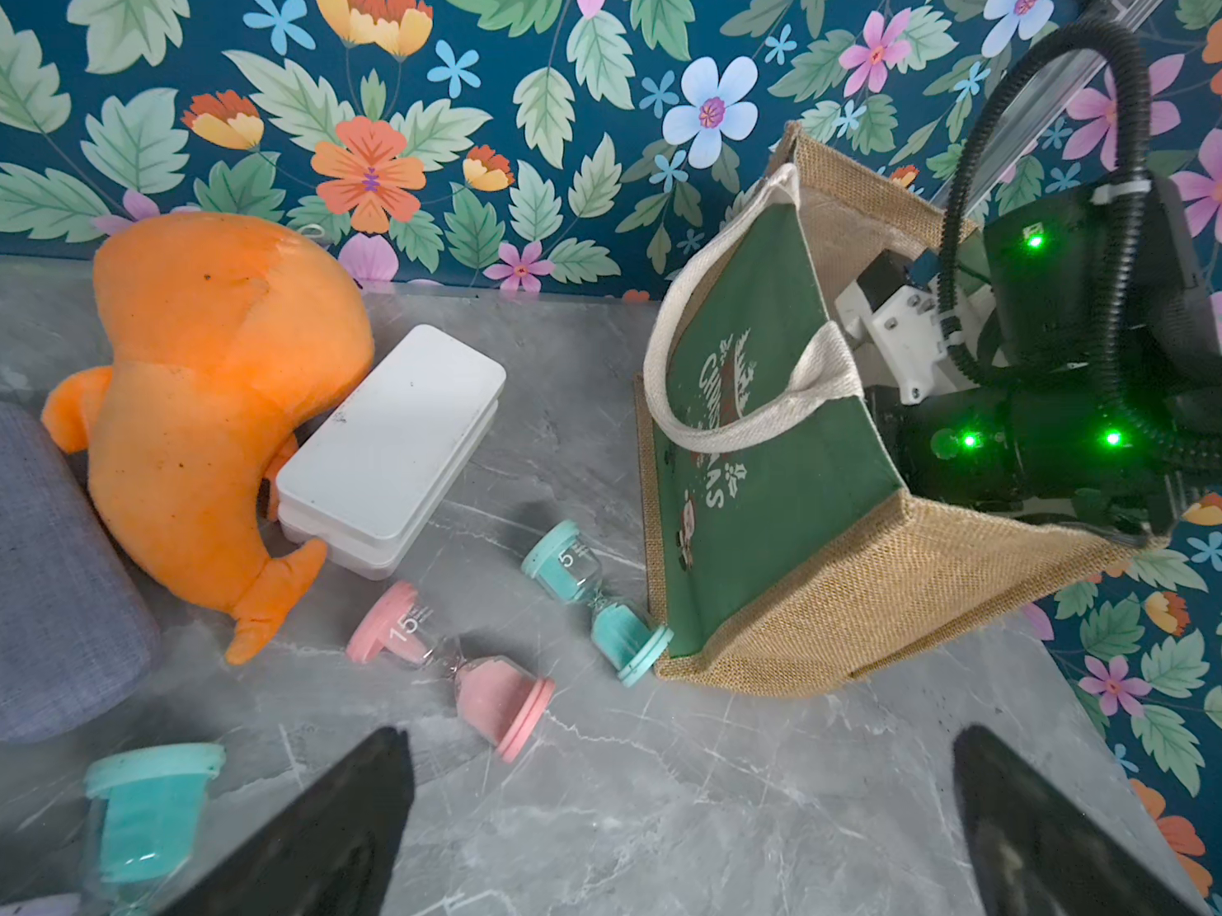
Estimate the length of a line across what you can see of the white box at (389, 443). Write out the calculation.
Physical size ~ 13.9 cm
Opposite edges: (324, 541), (459, 340)
Size in pixels = sqrt((459 - 324)**2 + (541 - 340)**2) = 242 px
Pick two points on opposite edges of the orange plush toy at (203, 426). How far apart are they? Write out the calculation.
Physical size ~ 18.0 cm
Opposite edges: (152, 578), (272, 223)
Size in pixels = sqrt((272 - 152)**2 + (578 - 223)**2) = 375 px
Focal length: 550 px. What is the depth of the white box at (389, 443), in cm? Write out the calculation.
Depth = focal length * physical size / size in pixels = 550 * 13.9 / 242 = 31.6 cm
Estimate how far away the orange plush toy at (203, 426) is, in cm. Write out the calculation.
Depth = focal length * physical size / size in pixels = 550 * 18.0 / 375 = 26.4 cm
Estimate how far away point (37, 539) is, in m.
0.238
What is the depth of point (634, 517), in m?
0.430
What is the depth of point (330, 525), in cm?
29.2
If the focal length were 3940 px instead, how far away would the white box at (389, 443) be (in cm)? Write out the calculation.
Depth = focal length * physical size / size in pixels = 3940 * 13.9 / 242 = 226.3 cm
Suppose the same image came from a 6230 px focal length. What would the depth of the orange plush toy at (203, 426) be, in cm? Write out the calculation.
Depth = focal length * physical size / size in pixels = 6230 * 18.0 / 375 = 299.0 cm
